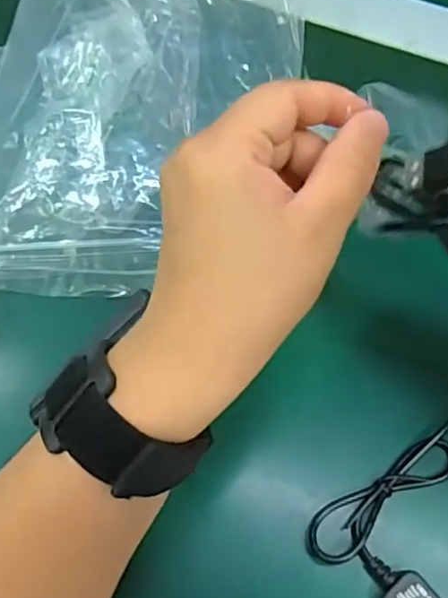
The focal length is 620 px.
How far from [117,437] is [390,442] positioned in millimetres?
164

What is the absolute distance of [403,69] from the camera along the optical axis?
415 mm

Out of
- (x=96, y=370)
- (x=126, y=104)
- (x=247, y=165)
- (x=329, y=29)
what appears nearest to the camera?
(x=247, y=165)

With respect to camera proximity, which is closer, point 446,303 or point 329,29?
point 446,303

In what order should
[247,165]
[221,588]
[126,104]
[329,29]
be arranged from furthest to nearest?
[329,29]
[126,104]
[221,588]
[247,165]

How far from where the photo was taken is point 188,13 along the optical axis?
397 mm

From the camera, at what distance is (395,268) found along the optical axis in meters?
0.33

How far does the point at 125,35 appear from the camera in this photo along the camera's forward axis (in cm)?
37.8

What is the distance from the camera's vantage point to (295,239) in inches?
7.92

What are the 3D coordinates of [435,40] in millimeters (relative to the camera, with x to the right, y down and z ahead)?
(148, -180, 413)

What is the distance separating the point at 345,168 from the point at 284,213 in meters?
0.03

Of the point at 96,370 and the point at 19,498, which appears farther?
the point at 19,498

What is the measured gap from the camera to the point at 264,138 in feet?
0.65

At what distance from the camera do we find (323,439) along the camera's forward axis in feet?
1.05

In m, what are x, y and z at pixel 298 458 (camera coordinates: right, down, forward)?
(0.038, 0.081, 0.318)

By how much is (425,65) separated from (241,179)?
0.930 feet

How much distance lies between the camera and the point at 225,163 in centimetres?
19.3

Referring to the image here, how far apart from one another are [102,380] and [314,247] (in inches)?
3.35

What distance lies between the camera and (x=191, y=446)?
218 millimetres

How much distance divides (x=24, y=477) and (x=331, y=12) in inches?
13.45

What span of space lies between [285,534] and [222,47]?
293 millimetres

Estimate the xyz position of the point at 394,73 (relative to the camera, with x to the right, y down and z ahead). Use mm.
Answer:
(119, -157, 416)

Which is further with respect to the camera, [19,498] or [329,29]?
[329,29]
